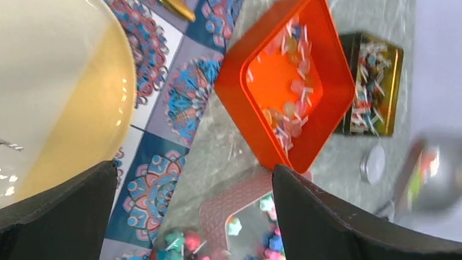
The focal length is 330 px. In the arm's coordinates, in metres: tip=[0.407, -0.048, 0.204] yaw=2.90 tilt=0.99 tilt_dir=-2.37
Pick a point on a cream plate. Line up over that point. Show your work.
Cream plate: pixel (24, 72)
Spot straight below the gripper: (72, 135)
Gap right in the picture ≈ -0.037 m
Gap up in the picture ≈ 0.054 m
Picture right, in the arm's axes = (cos(yaw), sin(yaw)) = (cos(2.90), sin(2.90)) = (-0.971, 0.239)
Picture up, in the arm's axes = (-sin(yaw), cos(yaw)) = (-0.239, -0.971)
Move = gap right · picture right + gap up · picture up = -0.037 · (-0.971, 0.239) + 0.054 · (-0.239, -0.971) = (0.023, -0.061) m
Target = tip + move = (0.407, -0.048) + (0.023, -0.061) = (0.430, -0.109) m
Distance to move = √(0.023² + (-0.061)²) = 0.065 m
Already lined up (within 0.02 m)? 0.065 ≥ 0.02, so no
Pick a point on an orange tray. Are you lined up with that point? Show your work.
Orange tray: pixel (233, 88)
Spot straight below the gripper: (72, 135)
Gap right in the picture ≈ 0.168 m
Gap up in the picture ≈ 0.048 m
Picture right, in the arm's axes = (cos(yaw), sin(yaw)) = (cos(2.90), sin(2.90)) = (-0.971, 0.239)
Picture up, in the arm's axes = (-sin(yaw), cos(yaw)) = (-0.239, -0.971)
Move = gap right · picture right + gap up · picture up = 0.168 · (-0.971, 0.239) + 0.048 · (-0.239, -0.971) = (-0.175, -0.006) m
Target = tip + move = (0.407, -0.048) + (-0.175, -0.006) = (0.232, -0.054) m
Distance to move = √((-0.175)² + (-0.006)²) = 0.175 m
Lined up (within 0.02 m)? 0.175 ≥ 0.02, so no
